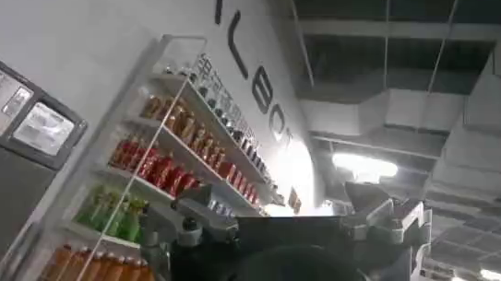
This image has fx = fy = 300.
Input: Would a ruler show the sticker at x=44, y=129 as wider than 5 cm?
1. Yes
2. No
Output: 1. Yes
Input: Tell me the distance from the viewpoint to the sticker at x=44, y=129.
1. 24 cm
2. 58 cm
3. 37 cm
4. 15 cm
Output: 2. 58 cm
